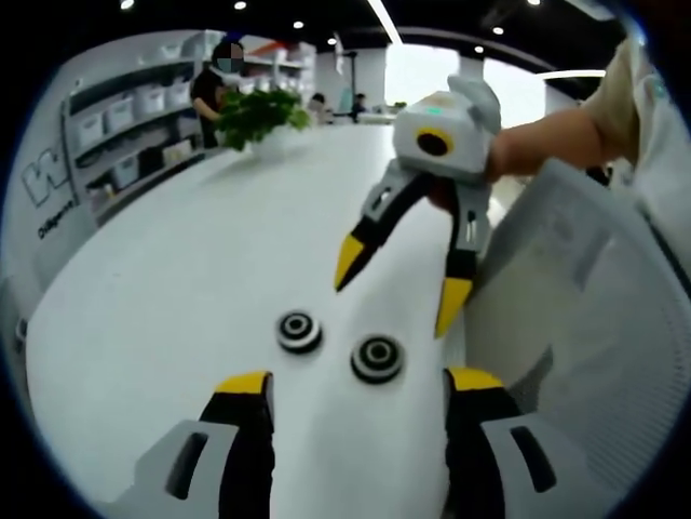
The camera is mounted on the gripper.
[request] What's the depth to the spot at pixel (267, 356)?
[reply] 19 cm
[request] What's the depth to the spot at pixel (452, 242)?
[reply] 17 cm
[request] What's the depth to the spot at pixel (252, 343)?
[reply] 20 cm
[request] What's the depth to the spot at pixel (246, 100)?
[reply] 57 cm
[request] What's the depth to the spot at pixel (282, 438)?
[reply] 14 cm
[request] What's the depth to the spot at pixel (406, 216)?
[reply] 39 cm
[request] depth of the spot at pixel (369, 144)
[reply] 89 cm
